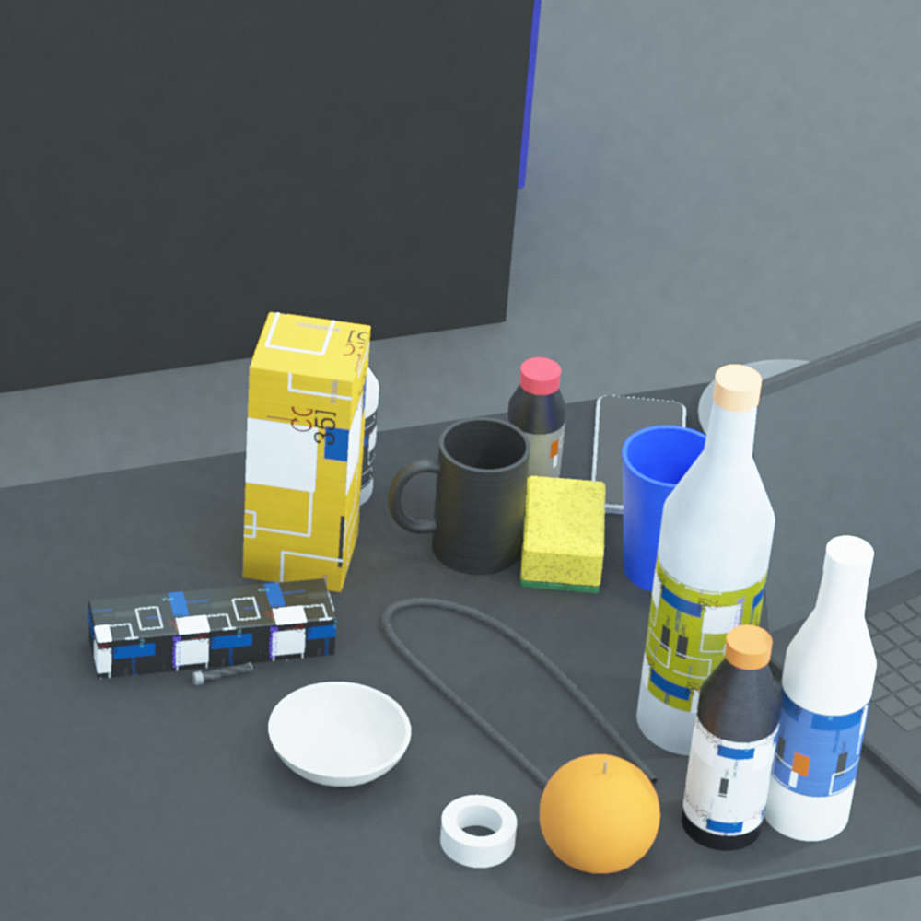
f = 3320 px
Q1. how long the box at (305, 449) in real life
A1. 20 cm.

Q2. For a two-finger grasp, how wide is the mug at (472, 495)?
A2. 10 cm.

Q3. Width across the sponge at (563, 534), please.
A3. 6 cm.

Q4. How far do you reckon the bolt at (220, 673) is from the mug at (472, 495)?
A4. 23 cm.

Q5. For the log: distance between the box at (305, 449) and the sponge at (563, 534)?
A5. 22 cm.

